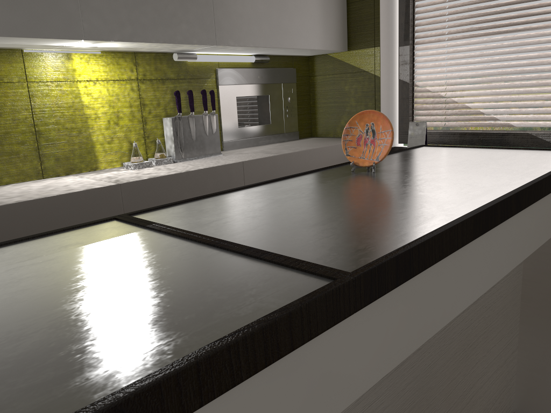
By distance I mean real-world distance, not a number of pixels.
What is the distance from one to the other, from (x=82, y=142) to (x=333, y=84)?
65.6 inches

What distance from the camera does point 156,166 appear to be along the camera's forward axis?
89.7 inches

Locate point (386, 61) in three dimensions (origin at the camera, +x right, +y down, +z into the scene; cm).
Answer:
(68, -89, 292)

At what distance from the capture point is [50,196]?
1.68 meters

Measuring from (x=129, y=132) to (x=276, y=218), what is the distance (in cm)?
158

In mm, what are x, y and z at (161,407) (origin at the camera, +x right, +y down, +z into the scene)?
(-107, 188, 445)

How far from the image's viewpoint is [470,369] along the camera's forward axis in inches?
63.3

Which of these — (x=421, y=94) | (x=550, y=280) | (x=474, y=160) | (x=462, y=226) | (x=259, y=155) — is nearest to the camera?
(x=462, y=226)

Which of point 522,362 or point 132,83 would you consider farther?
point 132,83

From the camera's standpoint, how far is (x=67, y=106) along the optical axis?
2129mm

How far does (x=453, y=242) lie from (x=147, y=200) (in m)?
1.37

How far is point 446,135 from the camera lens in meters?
2.84

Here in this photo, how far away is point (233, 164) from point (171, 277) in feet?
5.20

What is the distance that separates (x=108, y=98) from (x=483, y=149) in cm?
168

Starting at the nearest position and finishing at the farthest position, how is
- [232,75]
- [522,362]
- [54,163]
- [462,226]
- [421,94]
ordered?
[462,226] → [522,362] → [54,163] → [232,75] → [421,94]

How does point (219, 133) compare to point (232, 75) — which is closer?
point (219, 133)

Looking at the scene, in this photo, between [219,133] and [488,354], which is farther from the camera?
[219,133]

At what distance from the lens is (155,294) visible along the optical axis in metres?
0.65

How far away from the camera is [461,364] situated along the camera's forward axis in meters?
1.55

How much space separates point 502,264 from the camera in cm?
110

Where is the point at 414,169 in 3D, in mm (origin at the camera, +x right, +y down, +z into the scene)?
(442, -117, 1515)

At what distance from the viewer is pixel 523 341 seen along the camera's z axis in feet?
6.43

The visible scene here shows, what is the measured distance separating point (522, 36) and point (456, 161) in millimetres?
1309
